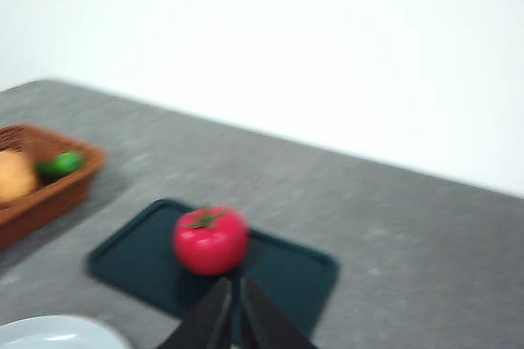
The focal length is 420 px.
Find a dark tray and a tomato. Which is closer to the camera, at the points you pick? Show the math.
Dark tray: pixel (136, 261), depth ≈ 49.0 cm
Tomato: pixel (210, 235), depth ≈ 44.1 cm
Compare the depths: 44.1 < 49.0
Closer: tomato
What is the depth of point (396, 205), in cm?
61.4
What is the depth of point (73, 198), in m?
0.564
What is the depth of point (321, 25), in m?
0.661
